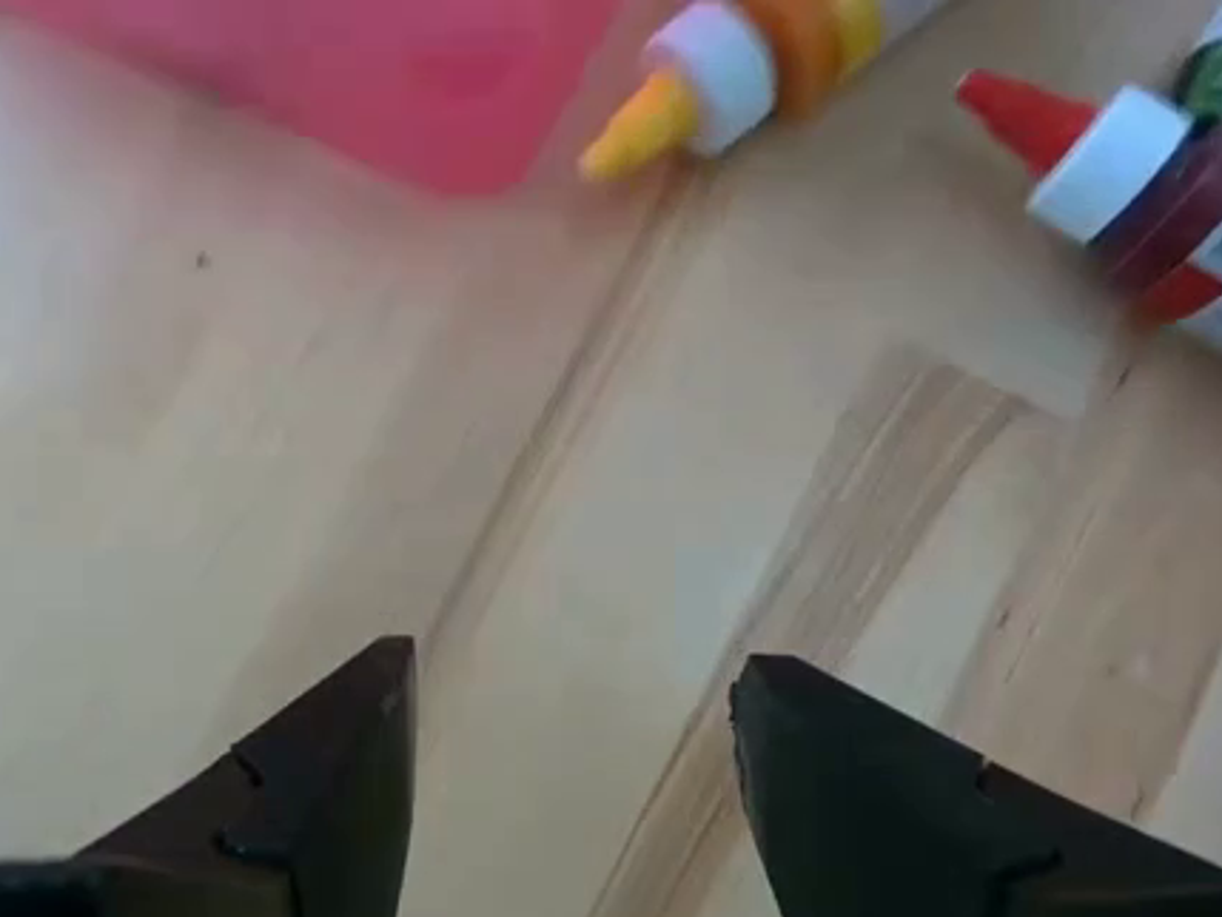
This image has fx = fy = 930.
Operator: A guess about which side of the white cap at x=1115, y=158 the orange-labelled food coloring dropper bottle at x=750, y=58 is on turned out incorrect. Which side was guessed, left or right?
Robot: right
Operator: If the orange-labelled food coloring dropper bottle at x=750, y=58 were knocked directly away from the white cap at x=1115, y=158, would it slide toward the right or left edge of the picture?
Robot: left
